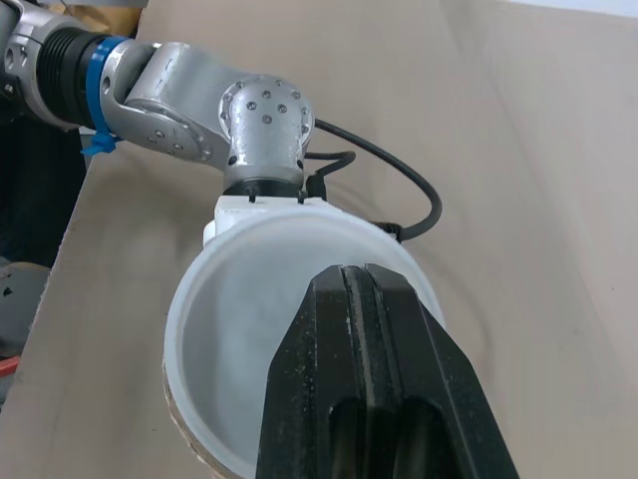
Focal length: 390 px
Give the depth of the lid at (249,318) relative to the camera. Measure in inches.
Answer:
Depth: 3.9 inches.
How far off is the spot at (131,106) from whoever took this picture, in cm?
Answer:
Maybe 21.6 centimetres.
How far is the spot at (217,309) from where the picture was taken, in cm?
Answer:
9.6 centimetres from the camera.
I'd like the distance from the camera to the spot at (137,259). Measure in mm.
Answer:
Depth: 264 millimetres.
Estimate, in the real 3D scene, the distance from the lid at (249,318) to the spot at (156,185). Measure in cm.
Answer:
23.4 centimetres
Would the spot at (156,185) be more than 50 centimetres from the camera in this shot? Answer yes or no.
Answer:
no
